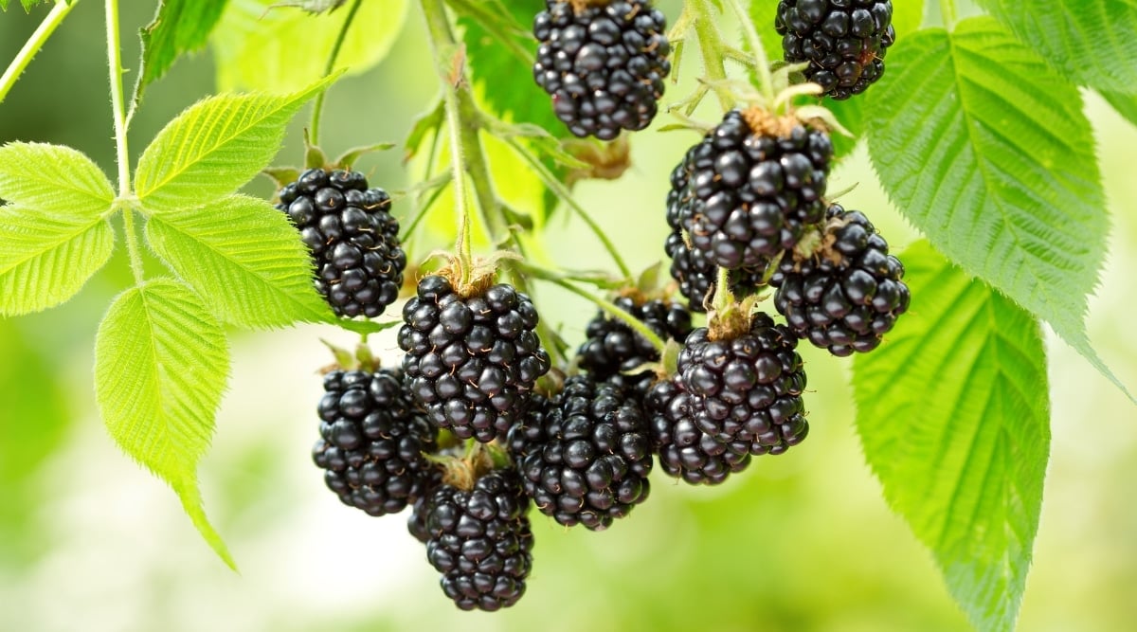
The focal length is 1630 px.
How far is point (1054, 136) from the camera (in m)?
0.244
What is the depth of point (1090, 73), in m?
0.224
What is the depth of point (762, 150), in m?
0.193
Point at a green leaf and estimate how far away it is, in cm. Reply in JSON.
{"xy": [995, 167], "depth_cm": 24.2}
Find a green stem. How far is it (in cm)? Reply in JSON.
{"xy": [570, 204], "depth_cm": 25.7}
